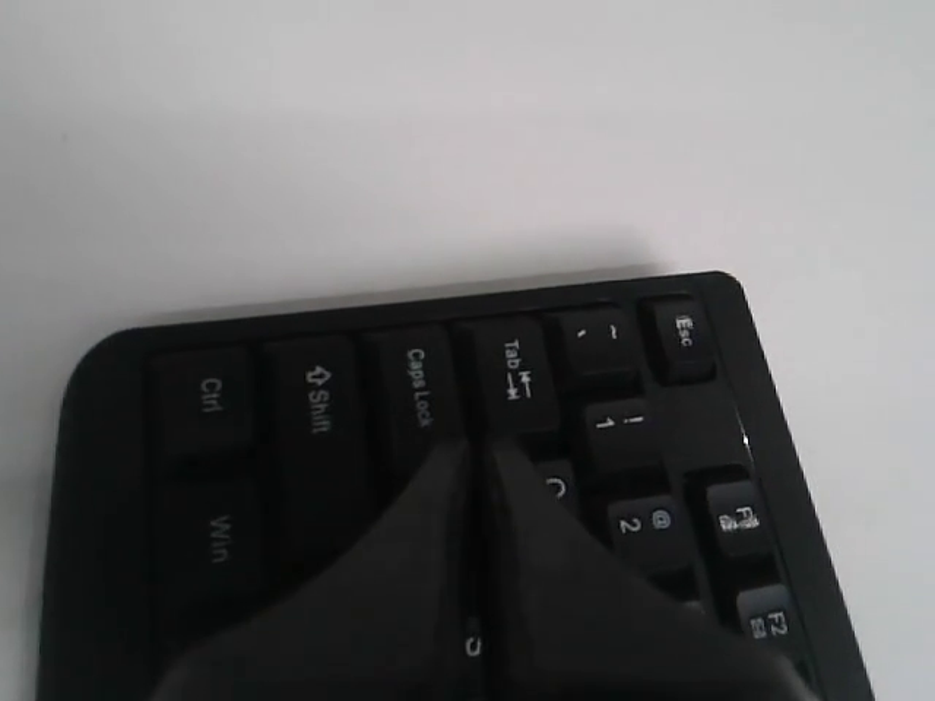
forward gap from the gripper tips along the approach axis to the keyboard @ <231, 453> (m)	0.01
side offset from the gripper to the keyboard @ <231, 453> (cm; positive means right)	-4
